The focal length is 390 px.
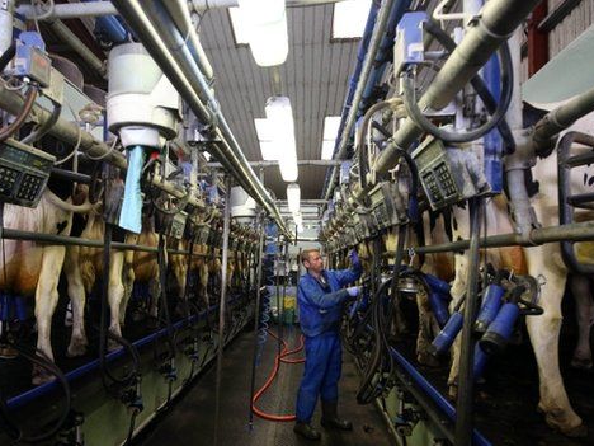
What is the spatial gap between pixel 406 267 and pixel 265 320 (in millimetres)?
6275

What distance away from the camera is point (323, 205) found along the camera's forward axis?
1000 centimetres

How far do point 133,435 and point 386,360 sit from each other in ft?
6.45

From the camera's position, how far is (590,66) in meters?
3.10

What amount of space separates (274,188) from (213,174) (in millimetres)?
7603

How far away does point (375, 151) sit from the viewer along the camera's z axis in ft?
10.1

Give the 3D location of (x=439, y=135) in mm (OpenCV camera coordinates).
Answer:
(481, -297, 1339)

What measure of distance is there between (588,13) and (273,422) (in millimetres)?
4568

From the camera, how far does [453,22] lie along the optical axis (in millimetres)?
4277

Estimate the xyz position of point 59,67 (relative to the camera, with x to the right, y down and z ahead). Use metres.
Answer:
(-2.04, -1.33, 3.19)

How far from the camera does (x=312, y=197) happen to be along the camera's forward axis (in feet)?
46.2

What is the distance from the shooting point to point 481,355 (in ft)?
4.92

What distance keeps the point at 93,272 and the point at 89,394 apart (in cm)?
122

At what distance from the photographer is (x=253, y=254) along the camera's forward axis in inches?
369

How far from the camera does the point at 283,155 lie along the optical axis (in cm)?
470

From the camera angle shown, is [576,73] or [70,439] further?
[576,73]

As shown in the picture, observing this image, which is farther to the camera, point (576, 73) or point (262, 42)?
point (576, 73)

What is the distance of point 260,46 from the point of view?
2.05m

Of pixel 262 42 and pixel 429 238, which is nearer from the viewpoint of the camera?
pixel 262 42

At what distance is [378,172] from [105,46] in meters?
1.79

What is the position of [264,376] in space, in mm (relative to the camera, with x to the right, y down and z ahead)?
(-420, 1964, 4921)

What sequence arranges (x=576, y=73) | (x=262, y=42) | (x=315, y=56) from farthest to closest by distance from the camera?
(x=315, y=56), (x=576, y=73), (x=262, y=42)

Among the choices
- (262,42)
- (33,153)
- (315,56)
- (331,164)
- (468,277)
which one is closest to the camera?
(468,277)
